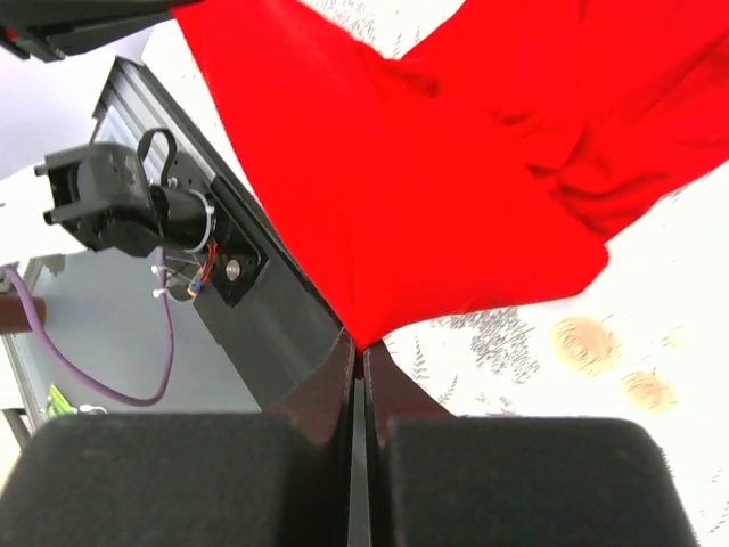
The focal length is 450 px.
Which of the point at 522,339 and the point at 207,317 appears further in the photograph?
the point at 207,317

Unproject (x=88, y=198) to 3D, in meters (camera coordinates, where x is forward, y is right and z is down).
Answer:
(0.355, -0.221, -0.064)

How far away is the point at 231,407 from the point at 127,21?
35.2 cm

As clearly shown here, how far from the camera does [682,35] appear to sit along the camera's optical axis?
0.778 feet

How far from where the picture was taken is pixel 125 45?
0.59m

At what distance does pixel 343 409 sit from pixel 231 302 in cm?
39.3

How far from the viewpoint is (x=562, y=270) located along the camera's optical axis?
0.834 feet

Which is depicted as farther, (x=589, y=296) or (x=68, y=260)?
(x=68, y=260)

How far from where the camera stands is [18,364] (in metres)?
0.78

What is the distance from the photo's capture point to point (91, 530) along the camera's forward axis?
0.03 meters

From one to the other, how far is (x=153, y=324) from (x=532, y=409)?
1.449 feet

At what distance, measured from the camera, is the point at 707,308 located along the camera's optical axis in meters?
0.24

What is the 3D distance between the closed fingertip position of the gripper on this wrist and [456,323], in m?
0.18

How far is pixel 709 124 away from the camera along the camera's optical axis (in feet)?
0.76

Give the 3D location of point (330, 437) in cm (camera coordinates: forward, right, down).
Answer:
(4.4, -0.3, 1.6)

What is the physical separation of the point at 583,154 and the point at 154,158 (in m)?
0.48

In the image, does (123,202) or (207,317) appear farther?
(207,317)

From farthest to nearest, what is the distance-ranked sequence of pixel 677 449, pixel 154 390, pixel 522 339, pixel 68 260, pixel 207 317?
pixel 68 260
pixel 154 390
pixel 207 317
pixel 522 339
pixel 677 449

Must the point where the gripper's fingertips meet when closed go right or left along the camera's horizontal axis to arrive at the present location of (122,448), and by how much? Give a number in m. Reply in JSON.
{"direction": "left", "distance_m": 0.017}

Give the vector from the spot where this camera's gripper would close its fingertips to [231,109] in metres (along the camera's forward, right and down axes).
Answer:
(0.000, -0.043, -0.076)

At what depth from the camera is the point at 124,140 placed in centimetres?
59.7

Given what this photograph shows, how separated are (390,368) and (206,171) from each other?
0.45 metres

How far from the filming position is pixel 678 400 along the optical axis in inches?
9.56

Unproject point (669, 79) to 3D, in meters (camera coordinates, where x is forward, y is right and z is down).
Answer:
(0.241, 0.166, -0.109)

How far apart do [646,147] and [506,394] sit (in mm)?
170

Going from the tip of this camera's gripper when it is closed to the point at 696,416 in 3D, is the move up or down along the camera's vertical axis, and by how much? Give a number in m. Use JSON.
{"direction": "down", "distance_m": 0.055}

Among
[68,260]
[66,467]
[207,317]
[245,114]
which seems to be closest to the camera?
[66,467]
